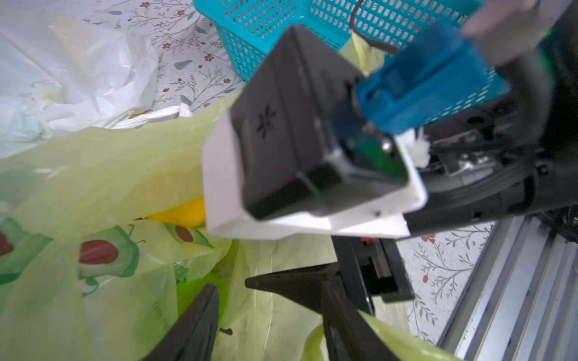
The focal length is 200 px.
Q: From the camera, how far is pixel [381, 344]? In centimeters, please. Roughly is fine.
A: about 6 centimeters
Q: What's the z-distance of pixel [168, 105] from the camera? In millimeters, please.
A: about 301 millimeters
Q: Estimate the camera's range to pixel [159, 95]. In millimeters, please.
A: about 308 millimeters
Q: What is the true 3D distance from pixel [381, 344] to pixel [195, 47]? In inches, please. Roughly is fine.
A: about 17 inches
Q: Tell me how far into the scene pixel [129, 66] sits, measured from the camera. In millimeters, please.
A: about 274 millimeters
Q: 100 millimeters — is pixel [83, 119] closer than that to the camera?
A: no
